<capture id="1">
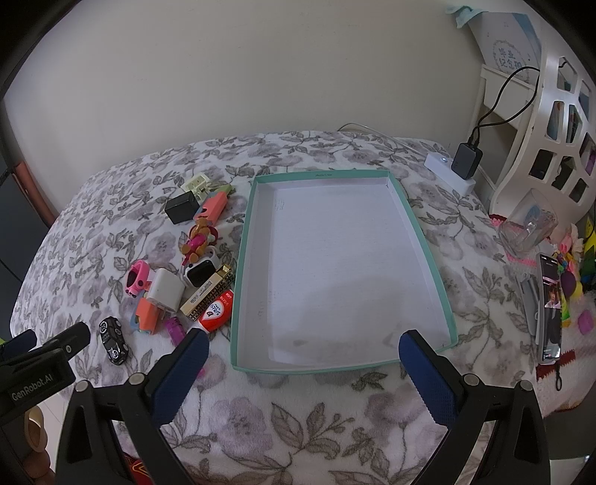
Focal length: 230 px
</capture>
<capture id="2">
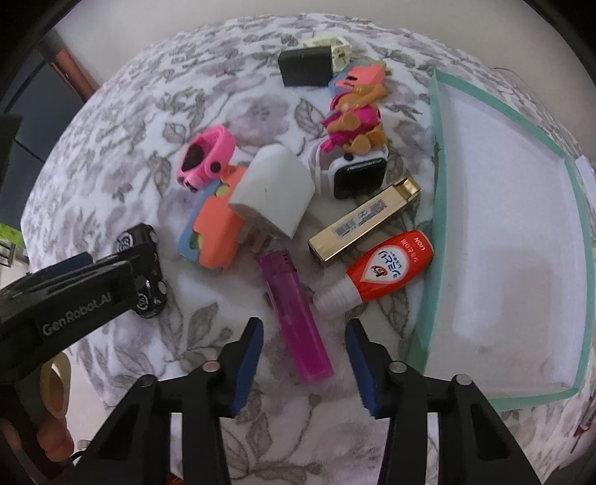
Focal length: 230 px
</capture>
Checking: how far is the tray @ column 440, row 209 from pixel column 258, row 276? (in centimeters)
12.6 cm

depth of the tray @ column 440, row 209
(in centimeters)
12.5 cm

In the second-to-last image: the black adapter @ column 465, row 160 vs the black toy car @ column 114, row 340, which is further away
the black adapter

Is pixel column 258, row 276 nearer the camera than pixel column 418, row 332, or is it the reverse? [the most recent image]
pixel column 418, row 332

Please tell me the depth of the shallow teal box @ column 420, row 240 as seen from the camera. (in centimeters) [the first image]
27.4 cm

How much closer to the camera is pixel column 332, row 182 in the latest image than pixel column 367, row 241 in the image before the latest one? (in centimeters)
16.9 cm

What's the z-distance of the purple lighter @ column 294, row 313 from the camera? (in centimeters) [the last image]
12.7 cm

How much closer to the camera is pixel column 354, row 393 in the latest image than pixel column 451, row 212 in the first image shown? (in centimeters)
21.3 cm

